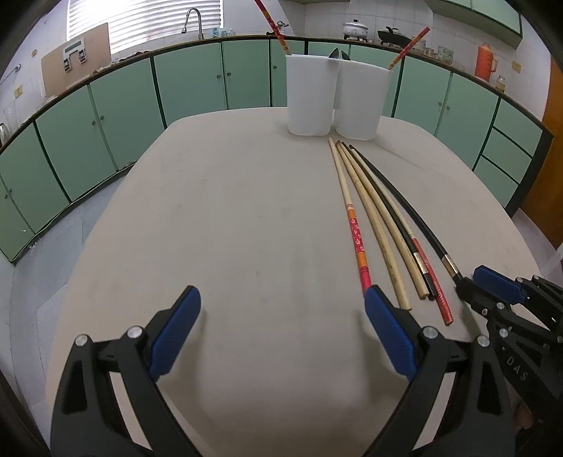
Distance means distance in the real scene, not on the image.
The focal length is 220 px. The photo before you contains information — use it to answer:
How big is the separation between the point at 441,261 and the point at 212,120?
1.394ft

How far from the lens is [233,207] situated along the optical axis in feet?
0.635

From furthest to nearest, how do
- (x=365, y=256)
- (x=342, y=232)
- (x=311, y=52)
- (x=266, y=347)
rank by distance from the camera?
1. (x=311, y=52)
2. (x=342, y=232)
3. (x=365, y=256)
4. (x=266, y=347)

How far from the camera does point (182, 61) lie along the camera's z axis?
3.166ft

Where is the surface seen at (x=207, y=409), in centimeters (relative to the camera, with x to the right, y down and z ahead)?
(-4.3, 10.0, 8.4)

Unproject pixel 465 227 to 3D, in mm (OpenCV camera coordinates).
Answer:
(202, -3, 177)

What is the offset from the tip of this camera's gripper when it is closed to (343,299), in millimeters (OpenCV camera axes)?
(40, 10, 3)

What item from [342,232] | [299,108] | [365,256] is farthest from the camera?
[299,108]

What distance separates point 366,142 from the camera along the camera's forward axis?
11.71 inches

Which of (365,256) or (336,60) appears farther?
(336,60)

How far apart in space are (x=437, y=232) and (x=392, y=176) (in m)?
0.093

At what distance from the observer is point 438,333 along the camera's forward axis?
0.211 ft

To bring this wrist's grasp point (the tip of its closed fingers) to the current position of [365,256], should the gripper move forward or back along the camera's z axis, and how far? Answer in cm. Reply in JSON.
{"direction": "forward", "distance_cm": 2.1}

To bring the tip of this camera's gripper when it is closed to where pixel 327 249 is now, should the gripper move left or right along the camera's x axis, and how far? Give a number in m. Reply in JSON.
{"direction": "right", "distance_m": 0.033}

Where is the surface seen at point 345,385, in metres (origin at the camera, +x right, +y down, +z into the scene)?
(0.035, 0.087, 0.095)

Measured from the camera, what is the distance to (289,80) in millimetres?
242

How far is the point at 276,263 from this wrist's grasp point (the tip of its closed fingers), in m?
0.026

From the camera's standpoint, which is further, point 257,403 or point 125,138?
point 125,138

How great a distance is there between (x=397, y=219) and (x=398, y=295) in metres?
0.079

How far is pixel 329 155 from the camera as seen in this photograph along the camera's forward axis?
26.1 centimetres

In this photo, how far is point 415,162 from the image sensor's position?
0.266 meters

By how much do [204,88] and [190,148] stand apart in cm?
134.5

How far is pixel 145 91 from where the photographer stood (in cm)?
94.8

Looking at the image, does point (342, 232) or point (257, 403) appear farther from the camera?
point (342, 232)

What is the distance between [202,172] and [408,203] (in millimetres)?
232

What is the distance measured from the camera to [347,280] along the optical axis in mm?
143

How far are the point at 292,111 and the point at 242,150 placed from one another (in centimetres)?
9.4
